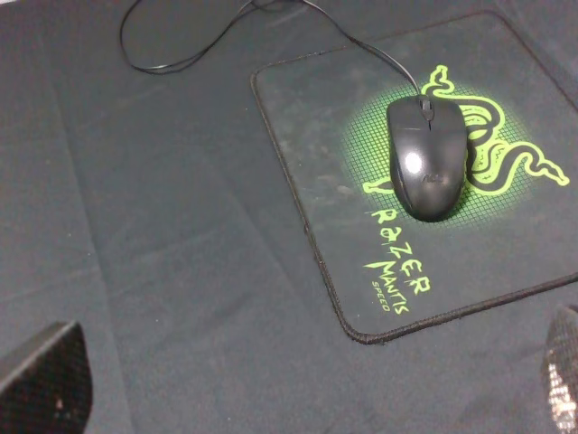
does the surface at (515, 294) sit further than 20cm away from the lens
yes
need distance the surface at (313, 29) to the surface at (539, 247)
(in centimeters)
The surface at (313, 29) and the surface at (539, 247) sit about 28.6cm from each other.
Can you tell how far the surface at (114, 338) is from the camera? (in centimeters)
The surface at (114, 338) has a depth from the camera of 37.1cm.
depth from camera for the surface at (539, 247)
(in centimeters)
From the look of it, the surface at (539, 247) is 38.8cm from the camera.
